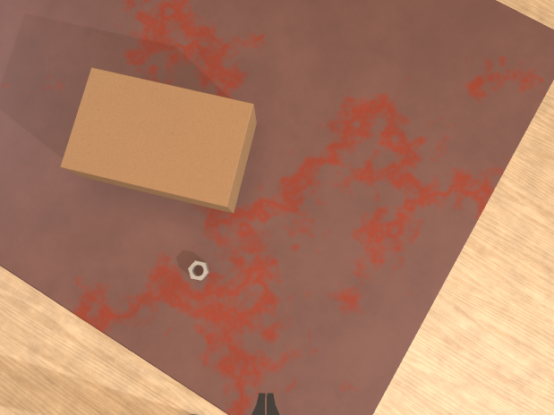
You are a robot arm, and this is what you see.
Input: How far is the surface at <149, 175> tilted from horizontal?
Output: 0°
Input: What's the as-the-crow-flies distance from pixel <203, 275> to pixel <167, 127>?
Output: 6.3 inches
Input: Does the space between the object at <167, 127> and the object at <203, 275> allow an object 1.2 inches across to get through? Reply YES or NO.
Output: YES
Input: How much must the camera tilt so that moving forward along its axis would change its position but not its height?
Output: 83°
